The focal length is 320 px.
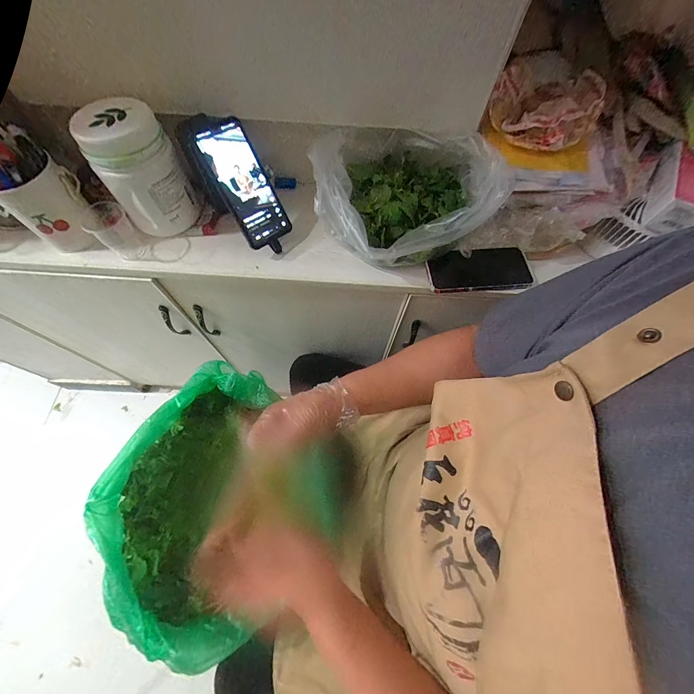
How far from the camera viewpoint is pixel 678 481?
0.539 feet

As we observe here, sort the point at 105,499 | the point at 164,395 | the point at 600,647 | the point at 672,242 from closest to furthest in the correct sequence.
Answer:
1. the point at 600,647
2. the point at 672,242
3. the point at 105,499
4. the point at 164,395

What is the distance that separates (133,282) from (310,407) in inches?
14.80

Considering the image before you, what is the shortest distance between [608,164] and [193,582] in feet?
2.752

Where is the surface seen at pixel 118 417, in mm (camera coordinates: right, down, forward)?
(-834, 256, 1151)

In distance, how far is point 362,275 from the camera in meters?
0.499

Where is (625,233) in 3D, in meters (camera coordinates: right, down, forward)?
(0.409, -0.167, 0.462)

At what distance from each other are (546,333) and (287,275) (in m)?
0.358

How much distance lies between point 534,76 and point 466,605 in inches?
24.29

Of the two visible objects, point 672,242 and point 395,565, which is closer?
point 672,242

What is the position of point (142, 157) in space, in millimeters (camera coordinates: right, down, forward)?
(-264, -245, 408)

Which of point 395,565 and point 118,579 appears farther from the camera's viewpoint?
point 118,579

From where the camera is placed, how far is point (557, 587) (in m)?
0.188

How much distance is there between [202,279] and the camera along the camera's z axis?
0.498 metres

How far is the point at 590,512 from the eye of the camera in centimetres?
18.3

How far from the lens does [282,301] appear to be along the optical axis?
0.565 m

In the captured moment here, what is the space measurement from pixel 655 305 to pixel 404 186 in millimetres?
350

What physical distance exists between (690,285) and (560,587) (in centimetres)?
20.6

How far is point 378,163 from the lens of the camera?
48.1 centimetres

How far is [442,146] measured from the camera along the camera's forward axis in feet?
1.441

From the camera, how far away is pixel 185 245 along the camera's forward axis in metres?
0.508

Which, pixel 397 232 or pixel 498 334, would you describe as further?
pixel 397 232

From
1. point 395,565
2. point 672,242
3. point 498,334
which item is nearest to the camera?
point 672,242
